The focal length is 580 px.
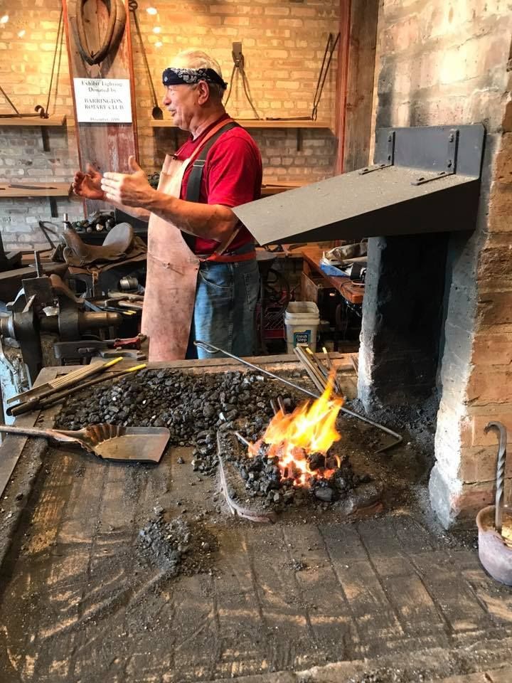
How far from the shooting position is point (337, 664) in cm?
148

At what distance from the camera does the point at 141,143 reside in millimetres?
7008

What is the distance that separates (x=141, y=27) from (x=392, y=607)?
684cm

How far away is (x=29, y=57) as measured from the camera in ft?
21.7

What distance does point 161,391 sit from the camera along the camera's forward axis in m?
2.81

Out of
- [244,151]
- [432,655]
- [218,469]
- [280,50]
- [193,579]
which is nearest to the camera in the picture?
[432,655]

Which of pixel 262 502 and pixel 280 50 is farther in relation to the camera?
pixel 280 50

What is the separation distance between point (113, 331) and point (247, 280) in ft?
3.16

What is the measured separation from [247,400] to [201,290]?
810mm

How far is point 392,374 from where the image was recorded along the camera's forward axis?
2713 mm

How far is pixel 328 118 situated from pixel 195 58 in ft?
15.6

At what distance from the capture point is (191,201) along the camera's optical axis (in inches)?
120

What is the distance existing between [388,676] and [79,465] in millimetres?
1428

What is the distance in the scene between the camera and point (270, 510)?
2023mm

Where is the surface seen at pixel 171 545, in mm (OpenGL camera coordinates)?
(-276, -667, -1892)

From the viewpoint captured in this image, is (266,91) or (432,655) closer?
(432,655)

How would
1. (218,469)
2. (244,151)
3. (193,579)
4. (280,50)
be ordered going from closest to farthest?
(193,579) < (218,469) < (244,151) < (280,50)

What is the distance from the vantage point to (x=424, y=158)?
203 cm

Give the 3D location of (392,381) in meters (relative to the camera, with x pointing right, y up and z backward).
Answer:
(0.64, -0.19, -2.72)

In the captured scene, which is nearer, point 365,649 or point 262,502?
point 365,649

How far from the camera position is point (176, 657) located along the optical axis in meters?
1.51

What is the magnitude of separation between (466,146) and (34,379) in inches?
102

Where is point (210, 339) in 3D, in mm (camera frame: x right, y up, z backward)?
(-265, 10, -3338)
